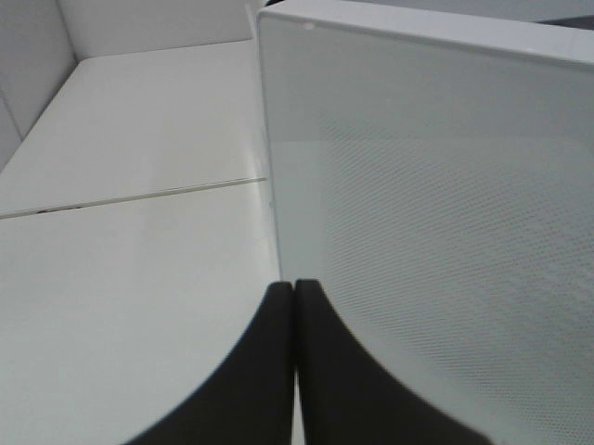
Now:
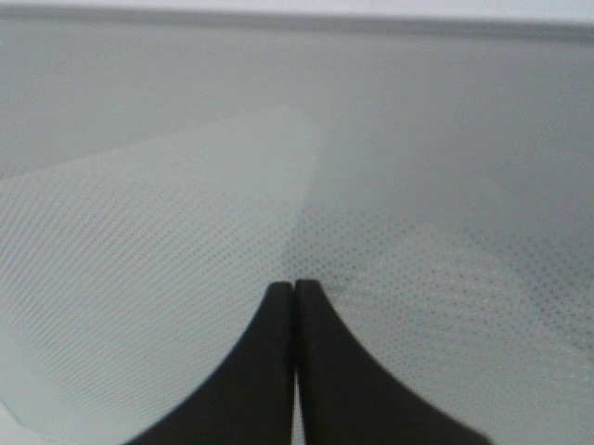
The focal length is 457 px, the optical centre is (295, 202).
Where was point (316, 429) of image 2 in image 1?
on the gripper
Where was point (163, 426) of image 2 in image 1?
on the gripper
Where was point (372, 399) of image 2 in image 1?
on the gripper
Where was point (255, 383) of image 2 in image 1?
on the gripper
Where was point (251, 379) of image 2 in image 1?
on the gripper
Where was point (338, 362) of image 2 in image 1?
on the gripper
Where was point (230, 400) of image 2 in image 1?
on the gripper
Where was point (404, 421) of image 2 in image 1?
on the gripper
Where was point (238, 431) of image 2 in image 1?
on the gripper
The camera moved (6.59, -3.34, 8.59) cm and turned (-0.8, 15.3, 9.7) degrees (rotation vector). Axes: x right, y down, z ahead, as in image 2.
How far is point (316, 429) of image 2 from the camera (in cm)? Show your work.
Match in image 1: it moves with the camera, so can't triangulate
Depth: about 6.2 cm
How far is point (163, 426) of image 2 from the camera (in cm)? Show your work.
Match in image 1: it moves with the camera, so can't triangulate
Depth: about 6.3 cm
